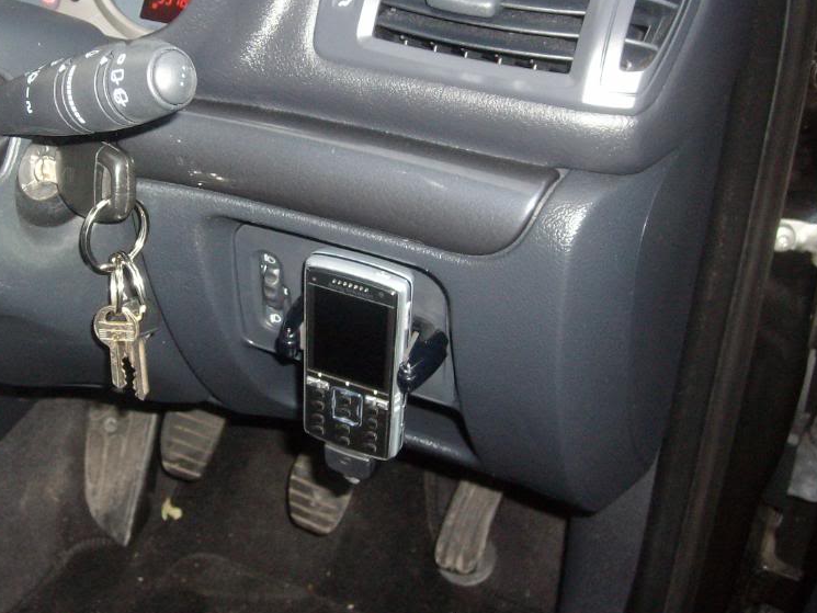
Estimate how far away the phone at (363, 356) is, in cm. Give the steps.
Edge pixels: (358, 261), (354, 454)
Physical size across the view ≈ 9.5 cm
Apparent size = sqrt((358 - 354)^2 + (454 - 261)^2) = 193 px
Focal length ≈ 1140 px
Distance = focal length * physical size / apparent size = 1140 * 9.5 / 193 = 56.1 cm
